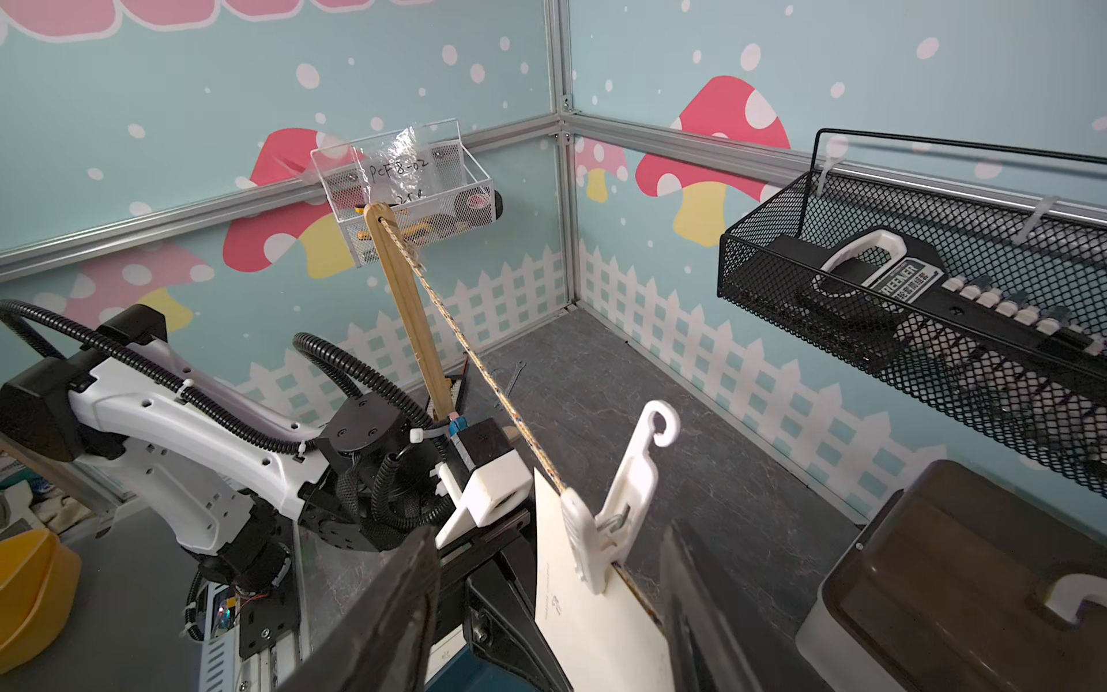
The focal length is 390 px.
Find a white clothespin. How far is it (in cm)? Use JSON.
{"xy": [601, 537], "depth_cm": 14.8}
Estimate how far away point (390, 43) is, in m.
0.624
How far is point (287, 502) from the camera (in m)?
0.321
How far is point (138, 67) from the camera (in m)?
0.496
